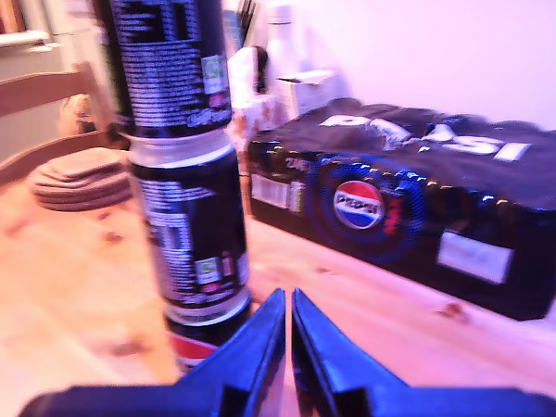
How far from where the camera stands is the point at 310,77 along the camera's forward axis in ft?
2.361

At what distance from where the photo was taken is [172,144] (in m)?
0.221

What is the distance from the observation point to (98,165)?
693mm

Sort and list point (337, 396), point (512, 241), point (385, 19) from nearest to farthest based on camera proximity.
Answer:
point (337, 396) → point (512, 241) → point (385, 19)

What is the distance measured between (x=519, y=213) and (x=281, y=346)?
0.332 meters

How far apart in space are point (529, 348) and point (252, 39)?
2.261ft

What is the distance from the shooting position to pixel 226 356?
3.46 inches

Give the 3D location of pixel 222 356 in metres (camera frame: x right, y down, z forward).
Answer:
(-0.012, 0.031, 0.088)

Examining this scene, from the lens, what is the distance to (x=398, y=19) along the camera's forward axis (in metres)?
0.649

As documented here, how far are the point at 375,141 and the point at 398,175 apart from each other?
89 mm

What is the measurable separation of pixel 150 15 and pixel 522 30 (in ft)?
1.775

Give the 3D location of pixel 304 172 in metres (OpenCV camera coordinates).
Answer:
(0.032, -0.044, 0.513)

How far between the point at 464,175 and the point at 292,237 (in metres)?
0.228

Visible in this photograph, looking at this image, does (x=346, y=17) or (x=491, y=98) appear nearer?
(x=491, y=98)

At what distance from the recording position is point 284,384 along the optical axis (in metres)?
0.355

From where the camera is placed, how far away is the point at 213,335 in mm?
281

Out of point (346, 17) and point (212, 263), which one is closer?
point (212, 263)

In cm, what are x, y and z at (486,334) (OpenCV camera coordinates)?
(19.5, 11.8, 39.1)

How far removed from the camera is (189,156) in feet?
0.736

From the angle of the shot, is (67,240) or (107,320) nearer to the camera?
(107,320)

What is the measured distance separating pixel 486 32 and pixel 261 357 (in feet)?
2.071

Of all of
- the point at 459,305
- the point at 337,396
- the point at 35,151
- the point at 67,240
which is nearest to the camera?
the point at 337,396

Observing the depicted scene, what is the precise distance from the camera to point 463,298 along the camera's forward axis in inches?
16.98
